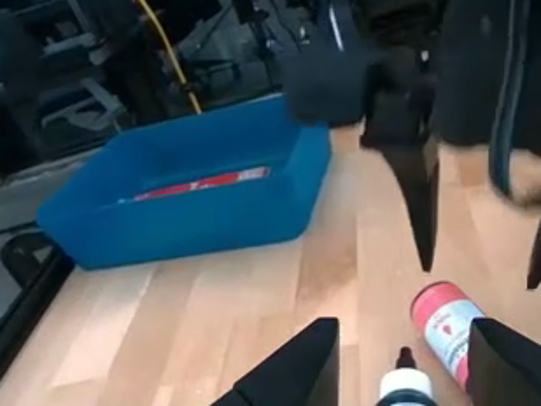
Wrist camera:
How far is pixel (405, 368) from where the picture was taken? Report lengths in inches.
Answer: The depth is 12.1 inches.
Relative to the camera, is pixel (205, 49) farther off than pixel (435, 287)?
Answer: Yes
Pixel (333, 235) is how far from pixel (286, 130)? Report lengths in inches.
Answer: It comes to 7.2 inches.
